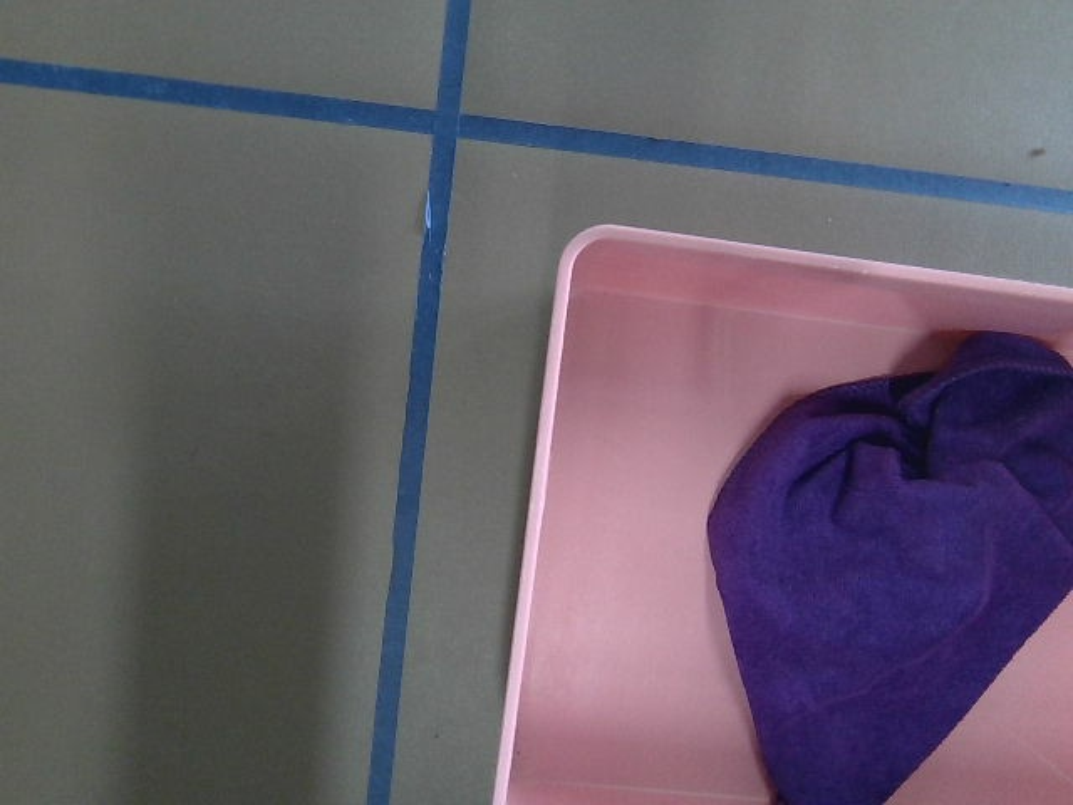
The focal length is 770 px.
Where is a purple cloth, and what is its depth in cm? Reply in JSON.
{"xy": [892, 527], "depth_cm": 31.9}
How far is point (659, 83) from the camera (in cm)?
33.4
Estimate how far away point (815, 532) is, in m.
0.340
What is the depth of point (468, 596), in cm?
34.6
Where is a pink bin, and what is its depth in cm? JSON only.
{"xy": [688, 336], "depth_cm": 34.1}
